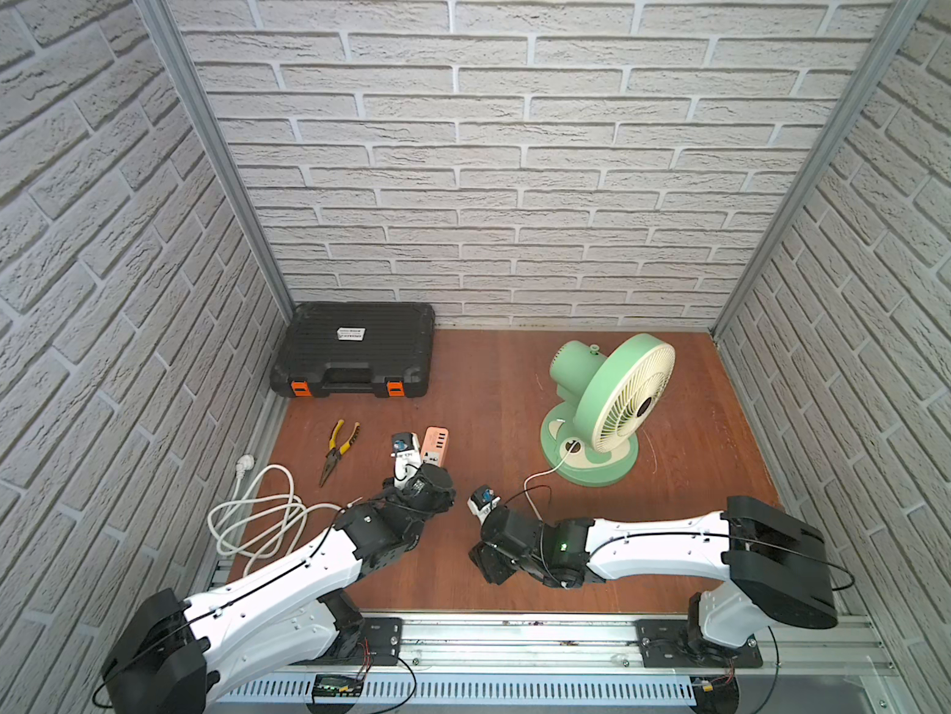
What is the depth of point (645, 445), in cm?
100.3
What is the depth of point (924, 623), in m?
0.685
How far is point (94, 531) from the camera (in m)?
0.624
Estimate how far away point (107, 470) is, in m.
0.640
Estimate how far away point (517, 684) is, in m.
0.721
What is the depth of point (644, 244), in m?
1.068
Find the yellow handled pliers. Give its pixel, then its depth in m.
(334, 453), 0.977 m
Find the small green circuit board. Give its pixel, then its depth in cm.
(324, 685), 73.4 cm
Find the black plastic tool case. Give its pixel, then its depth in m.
(382, 347), 1.103 m
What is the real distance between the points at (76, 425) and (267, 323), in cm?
55.7
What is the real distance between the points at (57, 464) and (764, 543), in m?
0.867
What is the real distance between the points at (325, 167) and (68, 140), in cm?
42.5
